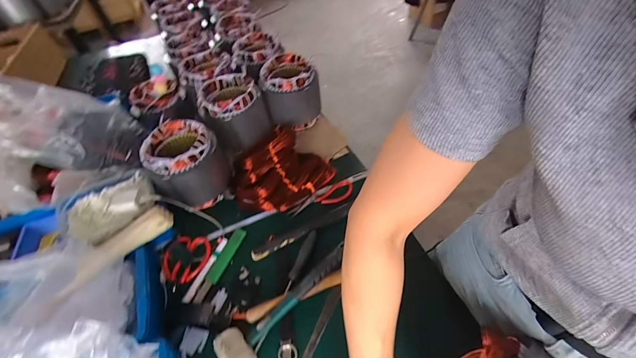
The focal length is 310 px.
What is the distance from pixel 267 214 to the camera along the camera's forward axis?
675mm

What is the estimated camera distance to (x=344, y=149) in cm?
77.9

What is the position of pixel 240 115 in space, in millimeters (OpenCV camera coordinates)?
(-181, -149, 720)

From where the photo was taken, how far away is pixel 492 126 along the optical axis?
0.220 meters

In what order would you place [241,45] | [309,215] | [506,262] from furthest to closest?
[241,45] → [309,215] → [506,262]

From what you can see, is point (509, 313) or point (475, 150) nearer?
point (475, 150)

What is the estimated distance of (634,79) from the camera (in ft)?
0.479

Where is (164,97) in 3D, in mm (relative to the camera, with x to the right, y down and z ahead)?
(-398, -212, 804)

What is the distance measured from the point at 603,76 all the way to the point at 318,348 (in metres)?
0.506

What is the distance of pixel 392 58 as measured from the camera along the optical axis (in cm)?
229.1

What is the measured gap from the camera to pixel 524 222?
318mm

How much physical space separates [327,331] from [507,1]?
508 mm

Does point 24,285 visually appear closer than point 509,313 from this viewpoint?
No

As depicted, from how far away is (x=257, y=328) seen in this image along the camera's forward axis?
50.8cm

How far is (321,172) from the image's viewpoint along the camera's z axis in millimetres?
725

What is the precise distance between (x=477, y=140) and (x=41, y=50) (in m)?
1.326

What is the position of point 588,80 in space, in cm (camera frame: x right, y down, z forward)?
(13.7, -5.0, 15.7)

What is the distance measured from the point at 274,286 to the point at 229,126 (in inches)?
14.94

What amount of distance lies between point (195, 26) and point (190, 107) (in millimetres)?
305

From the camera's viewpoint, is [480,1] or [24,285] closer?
[480,1]

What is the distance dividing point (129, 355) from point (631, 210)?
553 millimetres

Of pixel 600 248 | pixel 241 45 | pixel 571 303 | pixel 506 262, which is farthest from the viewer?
pixel 241 45

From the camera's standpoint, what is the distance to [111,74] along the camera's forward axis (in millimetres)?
1027
